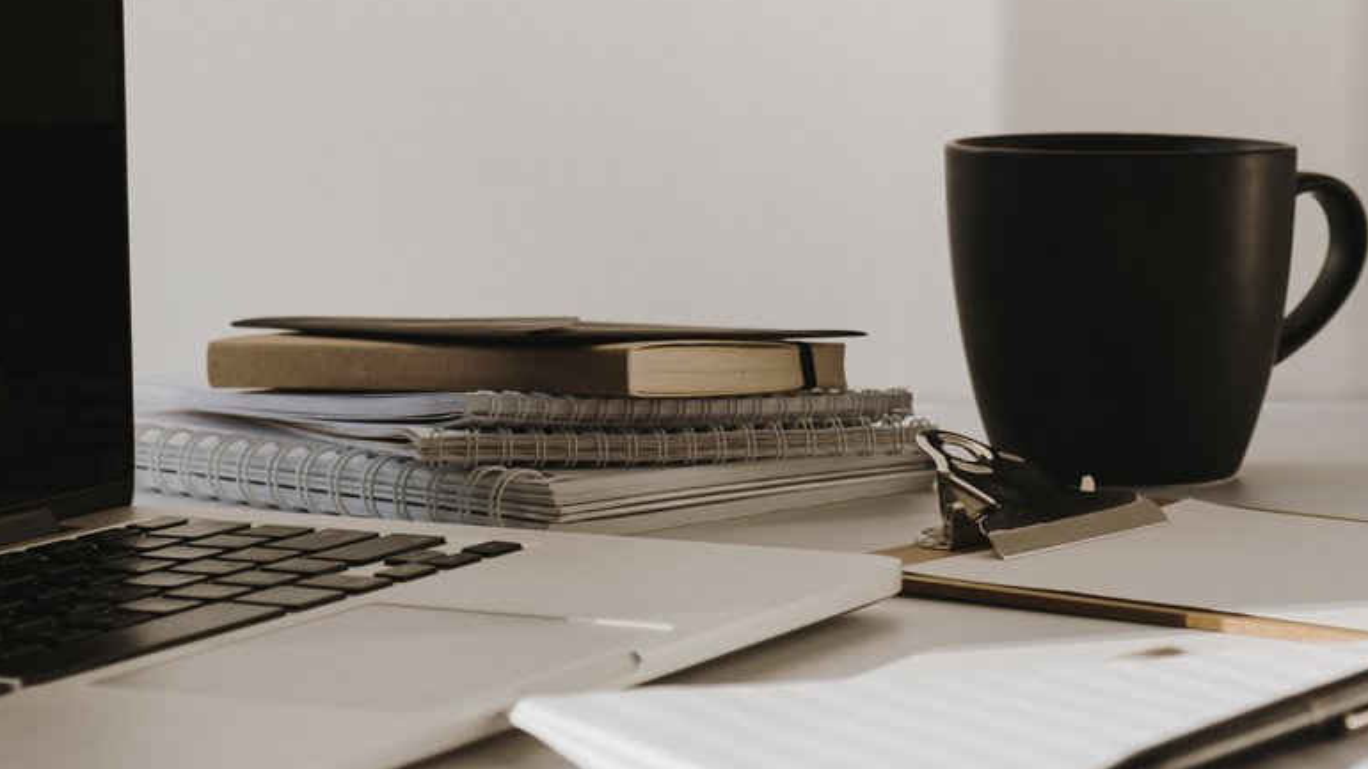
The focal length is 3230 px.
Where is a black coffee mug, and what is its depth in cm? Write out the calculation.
Pixel: (1136, 295)
Edges: (958, 322), (1361, 260)
Apparent size = sqrt((1361 - 958)^2 + (322 - 260)^2) = 408 px
Real size: about 12.0 cm
Depth = focal length * real size / apparent size = 3230 * 12.0 / 408 = 95.0 cm
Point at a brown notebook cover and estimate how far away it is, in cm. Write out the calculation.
Pixel: (526, 366)
Edges: (212, 361), (841, 370)
Apparent size = sqrt((841 - 212)^2 + (370 - 361)^2) = 629 px
Real size: about 17.9 cm
Depth = focal length * real size / apparent size = 3230 * 17.9 / 629 = 91.9 cm
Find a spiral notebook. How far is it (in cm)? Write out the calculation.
Pixel: (489, 483)
Edges: (135, 469), (914, 489)
Apparent size = sqrt((914 - 135)^2 + (489 - 469)^2) = 779 px
Real size: about 21.6 cm
Depth = focal length * real size / apparent size = 3230 * 21.6 / 779 = 89.6 cm
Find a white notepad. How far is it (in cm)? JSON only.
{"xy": [1081, 729], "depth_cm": 61.7}
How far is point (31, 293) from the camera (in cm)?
81.8
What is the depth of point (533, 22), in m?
1.241
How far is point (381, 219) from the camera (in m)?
1.260
